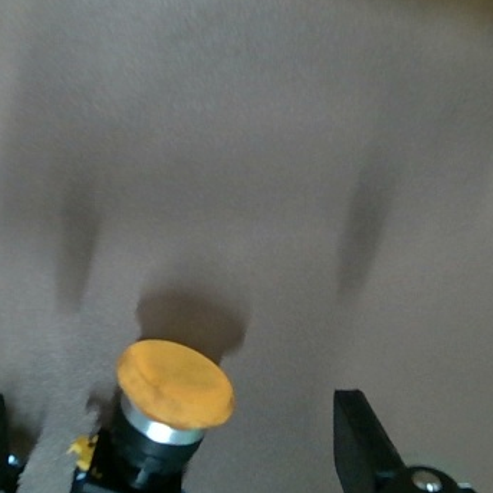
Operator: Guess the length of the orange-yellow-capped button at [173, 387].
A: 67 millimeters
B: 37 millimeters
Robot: B: 37 millimeters
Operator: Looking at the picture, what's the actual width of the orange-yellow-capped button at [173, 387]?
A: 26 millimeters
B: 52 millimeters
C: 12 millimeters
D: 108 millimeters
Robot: A: 26 millimeters
